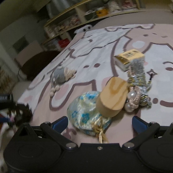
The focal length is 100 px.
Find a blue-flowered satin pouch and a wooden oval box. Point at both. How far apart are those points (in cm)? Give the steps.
Blue-flowered satin pouch: at (85, 114), depth ≈ 17.0 cm
Wooden oval box: at (113, 96), depth ≈ 16.4 cm
Difference in the image plane ≈ 5.7 cm
Depth difference = 17.0 - 16.4 = 0.6 cm
Distance = sqrt(difference in the image plane^2 + depth difference^2) = sqrt(5.7^2 + 0.6^2) = 5.7 cm
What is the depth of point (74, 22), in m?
1.069
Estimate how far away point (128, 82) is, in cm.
19.0
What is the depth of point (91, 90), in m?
0.238
